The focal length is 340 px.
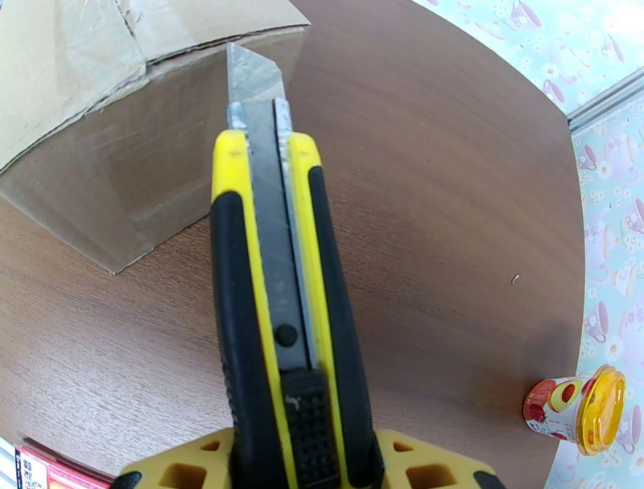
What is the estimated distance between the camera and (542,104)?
41.9cm

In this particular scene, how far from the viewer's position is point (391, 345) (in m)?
0.261

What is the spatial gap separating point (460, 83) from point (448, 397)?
37.1cm

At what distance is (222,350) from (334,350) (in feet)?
0.083

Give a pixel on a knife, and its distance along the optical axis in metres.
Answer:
(278, 322), 0.076 metres

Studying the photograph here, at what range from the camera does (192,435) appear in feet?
0.689

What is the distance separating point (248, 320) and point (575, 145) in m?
0.741

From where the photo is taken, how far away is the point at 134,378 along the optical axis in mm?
206

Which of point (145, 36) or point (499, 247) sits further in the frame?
point (499, 247)

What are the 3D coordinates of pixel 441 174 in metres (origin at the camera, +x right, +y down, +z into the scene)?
(0.129, -0.093, 0.308)

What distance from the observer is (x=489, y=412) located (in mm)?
278

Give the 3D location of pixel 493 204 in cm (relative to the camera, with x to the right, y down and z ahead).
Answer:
(19.9, -7.0, 32.3)

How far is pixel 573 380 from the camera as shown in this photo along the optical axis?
0.250m

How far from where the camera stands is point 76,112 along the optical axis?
0.230 feet

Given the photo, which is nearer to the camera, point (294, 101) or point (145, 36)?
point (145, 36)

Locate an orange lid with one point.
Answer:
(605,411)

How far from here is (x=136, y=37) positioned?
0.254 ft

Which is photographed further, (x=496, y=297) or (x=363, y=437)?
(x=496, y=297)

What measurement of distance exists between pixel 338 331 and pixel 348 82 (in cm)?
30.2
